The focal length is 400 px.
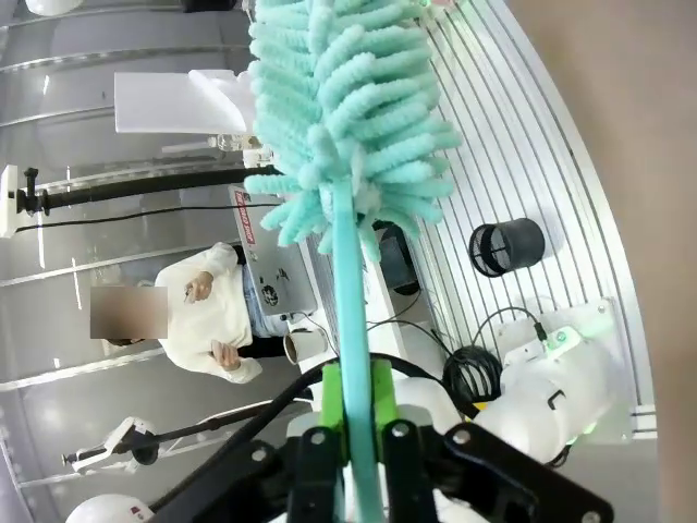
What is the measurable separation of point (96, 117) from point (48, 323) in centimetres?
155.1

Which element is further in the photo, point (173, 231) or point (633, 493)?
point (173, 231)

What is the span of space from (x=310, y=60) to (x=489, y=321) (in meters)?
0.581

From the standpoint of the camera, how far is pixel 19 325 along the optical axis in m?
1.989

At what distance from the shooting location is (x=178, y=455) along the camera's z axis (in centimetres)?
216.8

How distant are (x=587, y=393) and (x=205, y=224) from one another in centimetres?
250.2

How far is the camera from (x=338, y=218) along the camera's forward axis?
138 mm

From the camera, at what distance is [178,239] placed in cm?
249.6

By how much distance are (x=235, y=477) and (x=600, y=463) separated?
59.5cm

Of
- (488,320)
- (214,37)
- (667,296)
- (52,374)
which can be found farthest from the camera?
(214,37)

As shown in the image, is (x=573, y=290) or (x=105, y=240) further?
(x=105, y=240)

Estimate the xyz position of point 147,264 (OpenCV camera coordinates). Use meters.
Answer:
(-1.266, -0.060, 2.391)

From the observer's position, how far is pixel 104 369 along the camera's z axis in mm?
2153

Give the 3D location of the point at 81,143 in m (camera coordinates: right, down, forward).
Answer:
(-1.920, -0.961, 2.380)

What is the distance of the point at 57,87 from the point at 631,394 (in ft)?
12.207

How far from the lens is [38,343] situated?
202.5 centimetres

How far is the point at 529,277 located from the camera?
0.543 m

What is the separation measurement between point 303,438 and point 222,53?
355.4 centimetres

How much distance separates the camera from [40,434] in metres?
1.867

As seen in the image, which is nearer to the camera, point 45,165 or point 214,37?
point 45,165

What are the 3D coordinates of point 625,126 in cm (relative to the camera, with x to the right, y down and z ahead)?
(30.2, -15.5, 32.3)

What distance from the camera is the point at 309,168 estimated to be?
13.9cm

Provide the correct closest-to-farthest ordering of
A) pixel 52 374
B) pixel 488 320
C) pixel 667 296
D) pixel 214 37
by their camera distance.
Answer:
pixel 667 296, pixel 488 320, pixel 52 374, pixel 214 37
